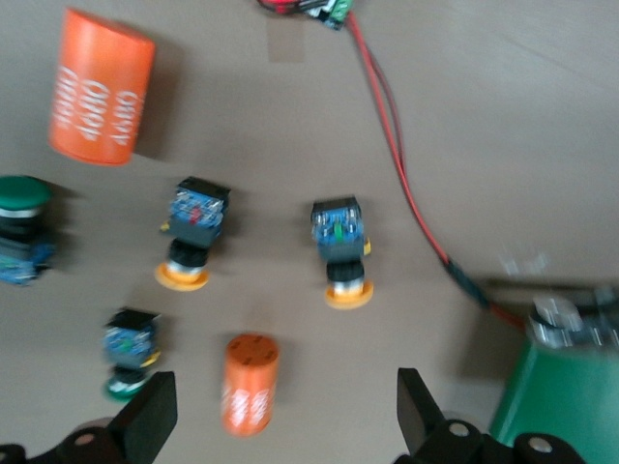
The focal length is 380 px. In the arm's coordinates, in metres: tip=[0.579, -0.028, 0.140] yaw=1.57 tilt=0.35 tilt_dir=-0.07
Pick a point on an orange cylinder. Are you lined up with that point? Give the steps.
Orange cylinder: pixel (106, 58)
Going straight down, the gripper lands at: (302, 235)
Error right in the image ≈ -0.106 m
Error up in the image ≈ 0.130 m
Image right, in the arm's axes = (cos(yaw), sin(yaw)) = (cos(1.57), sin(1.57)) = (0.001, 1.000)
Image up, in the arm's axes = (-sin(yaw), cos(yaw)) = (-1.000, 0.001)
Move = error right * image right + error up * image up = -0.106 * (0.001, 1.000) + 0.130 * (-1.000, 0.001) = (-0.130, -0.106) m
Goal = tip + move = (0.579, -0.028) + (-0.130, -0.106) = (0.449, -0.134) m
Distance to move = sqrt((-0.130)^2 + (-0.106)^2) = 0.168 m
Lined up (within 0.02 m)? 0.168 >= 0.02, so no
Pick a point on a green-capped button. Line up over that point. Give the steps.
Green-capped button: pixel (22, 192)
Going straight down, the gripper lands at: (302, 235)
Error right in the image ≈ -0.199 m
Error up in the image ≈ 0.046 m
Image right, in the arm's axes = (cos(yaw), sin(yaw)) = (cos(1.57), sin(1.57)) = (0.001, 1.000)
Image up, in the arm's axes = (-sin(yaw), cos(yaw)) = (-1.000, 0.001)
Move = error right * image right + error up * image up = -0.199 * (0.001, 1.000) + 0.046 * (-1.000, 0.001) = (-0.046, -0.199) m
Goal = tip + move = (0.579, -0.028) + (-0.046, -0.199) = (0.533, -0.227) m
Distance to move = sqrt((-0.046)^2 + (-0.199)^2) = 0.204 m
Lined up before the move (within 0.02 m)? 0.204 >= 0.02, so no
